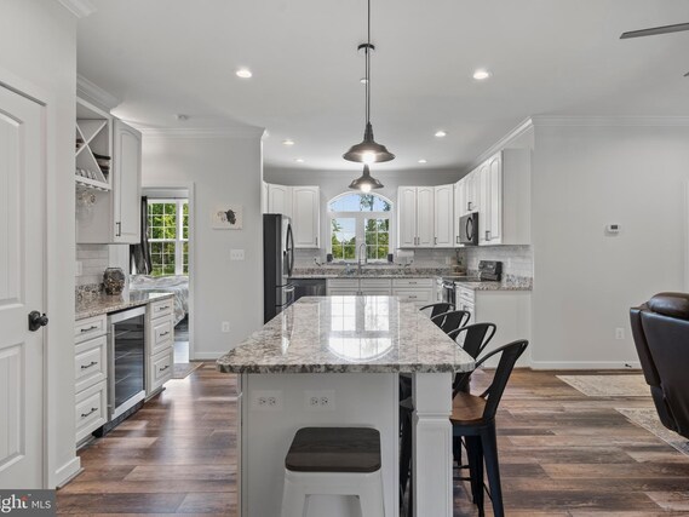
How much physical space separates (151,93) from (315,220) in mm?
3382

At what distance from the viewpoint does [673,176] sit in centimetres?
430

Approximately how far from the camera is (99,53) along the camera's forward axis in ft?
10.0

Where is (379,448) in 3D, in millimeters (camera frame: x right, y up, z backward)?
(112, -601, -1326)

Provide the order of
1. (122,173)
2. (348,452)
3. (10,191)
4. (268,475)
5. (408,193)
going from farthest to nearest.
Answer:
(408,193), (122,173), (10,191), (268,475), (348,452)

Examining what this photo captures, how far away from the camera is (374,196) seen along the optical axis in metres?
7.24

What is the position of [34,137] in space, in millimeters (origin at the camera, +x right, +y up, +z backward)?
(-1527, 598, -2132)

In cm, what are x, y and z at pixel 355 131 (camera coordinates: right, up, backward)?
(13, 145, -479)

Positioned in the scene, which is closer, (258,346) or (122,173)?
(258,346)

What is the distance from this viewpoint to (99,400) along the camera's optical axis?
2881 mm

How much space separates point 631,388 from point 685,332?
202cm

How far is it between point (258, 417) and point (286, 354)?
27 cm

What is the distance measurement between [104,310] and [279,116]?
8.25ft

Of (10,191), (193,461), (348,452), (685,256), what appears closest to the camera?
(348,452)

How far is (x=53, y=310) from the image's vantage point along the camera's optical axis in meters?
2.25

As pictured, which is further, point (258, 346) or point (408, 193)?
point (408, 193)

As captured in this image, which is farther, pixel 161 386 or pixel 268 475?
pixel 161 386

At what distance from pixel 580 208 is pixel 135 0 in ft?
14.0

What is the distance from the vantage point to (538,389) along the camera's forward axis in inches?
149

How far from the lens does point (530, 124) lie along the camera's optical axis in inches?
173

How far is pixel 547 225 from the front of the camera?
4.38 m

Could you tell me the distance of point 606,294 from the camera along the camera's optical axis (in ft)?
14.2

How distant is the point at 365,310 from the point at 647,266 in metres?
3.42
